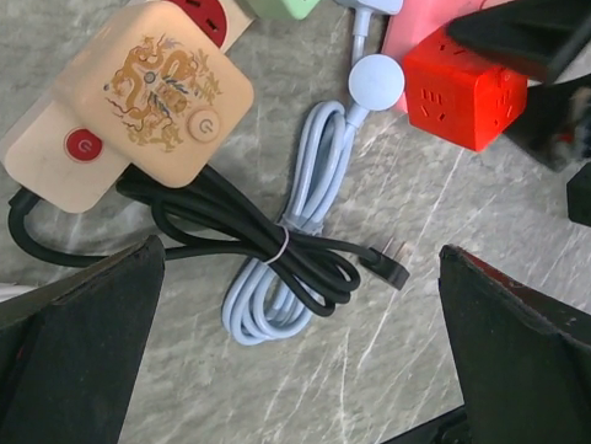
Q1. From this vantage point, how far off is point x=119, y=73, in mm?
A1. Around 173 mm

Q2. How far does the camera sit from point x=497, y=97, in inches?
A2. Around 11.5 in

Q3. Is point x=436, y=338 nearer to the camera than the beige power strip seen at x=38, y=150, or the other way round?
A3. The beige power strip seen at x=38, y=150

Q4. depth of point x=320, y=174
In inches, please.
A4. Around 13.0 in

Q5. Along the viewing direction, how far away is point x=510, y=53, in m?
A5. Around 0.247 m

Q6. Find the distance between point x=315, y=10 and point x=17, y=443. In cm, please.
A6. Around 29.1 cm

